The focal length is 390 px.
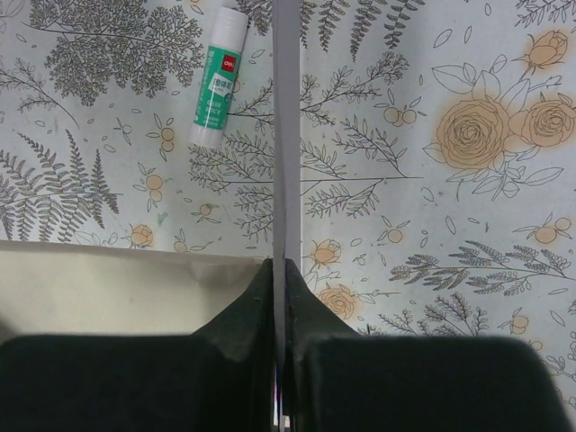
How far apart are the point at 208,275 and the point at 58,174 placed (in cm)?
22.4

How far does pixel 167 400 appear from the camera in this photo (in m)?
0.03

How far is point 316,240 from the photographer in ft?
0.88

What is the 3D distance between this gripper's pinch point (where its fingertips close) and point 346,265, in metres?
0.13

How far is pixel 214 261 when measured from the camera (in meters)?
0.14

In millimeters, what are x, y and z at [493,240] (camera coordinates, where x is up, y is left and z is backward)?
(-16, -129, -246)

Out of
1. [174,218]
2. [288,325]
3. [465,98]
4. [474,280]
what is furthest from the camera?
[174,218]

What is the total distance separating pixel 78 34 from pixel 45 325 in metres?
0.23

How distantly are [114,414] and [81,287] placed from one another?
0.350 ft

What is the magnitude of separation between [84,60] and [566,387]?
1.304ft

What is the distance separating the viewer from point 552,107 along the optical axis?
222 mm

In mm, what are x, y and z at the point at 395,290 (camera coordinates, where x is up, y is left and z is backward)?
(-51, -73, -266)

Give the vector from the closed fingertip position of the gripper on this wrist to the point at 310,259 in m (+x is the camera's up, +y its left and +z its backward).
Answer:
(-0.010, -0.019, -0.123)

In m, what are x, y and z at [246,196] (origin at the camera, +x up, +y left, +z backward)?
(0.013, 0.029, -0.270)

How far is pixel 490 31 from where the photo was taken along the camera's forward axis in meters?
0.22

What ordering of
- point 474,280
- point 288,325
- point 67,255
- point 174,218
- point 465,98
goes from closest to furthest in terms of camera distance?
1. point 288,325
2. point 67,255
3. point 465,98
4. point 474,280
5. point 174,218

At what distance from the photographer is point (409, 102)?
0.23 meters

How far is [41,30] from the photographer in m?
0.27

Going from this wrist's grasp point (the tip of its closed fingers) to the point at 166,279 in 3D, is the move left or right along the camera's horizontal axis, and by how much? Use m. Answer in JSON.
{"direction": "left", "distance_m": 0.037}

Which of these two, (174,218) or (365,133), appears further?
(174,218)

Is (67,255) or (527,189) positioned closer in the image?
(67,255)

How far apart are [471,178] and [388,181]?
0.05 metres

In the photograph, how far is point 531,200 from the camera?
0.774ft

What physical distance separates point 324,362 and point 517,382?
0.02 metres

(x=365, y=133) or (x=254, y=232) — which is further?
(x=254, y=232)

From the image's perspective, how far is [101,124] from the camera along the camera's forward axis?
278 millimetres

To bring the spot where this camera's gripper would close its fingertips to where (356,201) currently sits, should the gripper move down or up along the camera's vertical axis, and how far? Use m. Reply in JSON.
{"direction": "up", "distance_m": 0.030}
